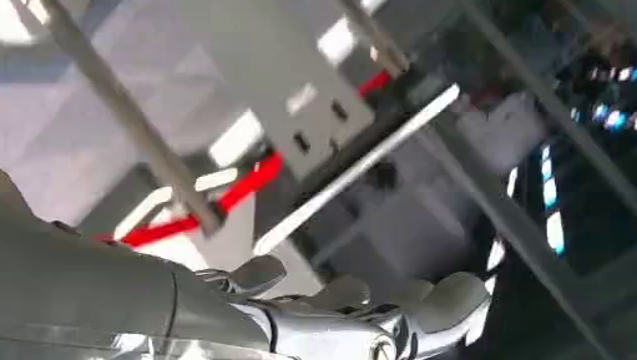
Which one is deeper in the image, point column 314, row 135 or point column 203, row 219?

point column 203, row 219

which of point column 278, row 100 and point column 148, row 187 does the camera see from farther away

point column 148, row 187

Give the depth of point column 222, row 50 relative to the camera. Report lengths in mm. A rough figure will do. Number only.

1174

I'm wondering how far point column 203, row 219 is from point column 222, row 50. Report lengths in mm. A rough figure will do. Number only.

476

If you measured straight from point column 314, row 135 to point column 289, row 26 with a ruler, what would you get in mm? A rough figure will do. Number only.

246

Is point column 281, row 30 more distant from the camera than 2200mm? Write 1 for yes and 0 for no.

0

What is the distance between the camera and point column 289, row 26 in mm? A rough figure will do. Number only.

1137

